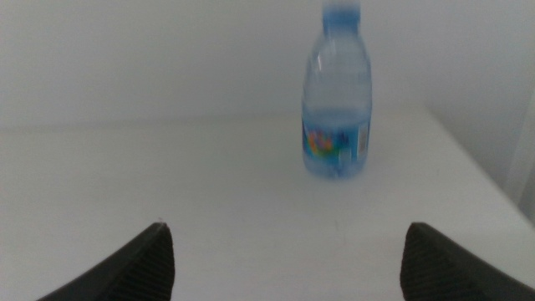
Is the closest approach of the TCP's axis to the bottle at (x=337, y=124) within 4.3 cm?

no

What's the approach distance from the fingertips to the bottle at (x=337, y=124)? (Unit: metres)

0.228

